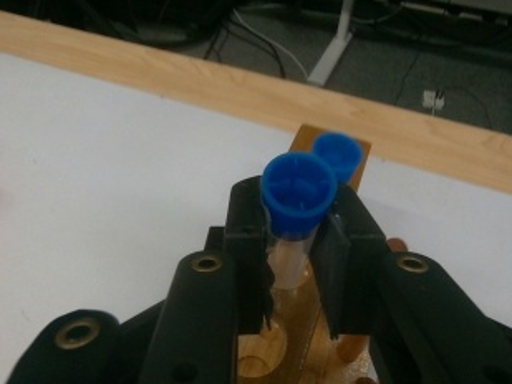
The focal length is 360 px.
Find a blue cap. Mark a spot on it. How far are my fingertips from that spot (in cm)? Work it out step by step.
Where the fingertips would meet: pixel (281, 210), depth ≈ 11.2 cm
Blue cap: pixel (299, 181), depth ≈ 8.9 cm
Ahead = object depth - fingertip depth = 8.9 - 11.2 = -2.3 cm
Right of the fingertips ≈ 0.3 cm
Down from the fingertips ≈ -0.9 cm
Straight-line distance = √(ahead² + right² + down²) = √((-2.3)² + 0.3² + (-0.9)²) = 2.5 cm
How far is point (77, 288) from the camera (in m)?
0.212
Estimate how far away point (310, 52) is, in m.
1.557
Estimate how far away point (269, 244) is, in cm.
9.1
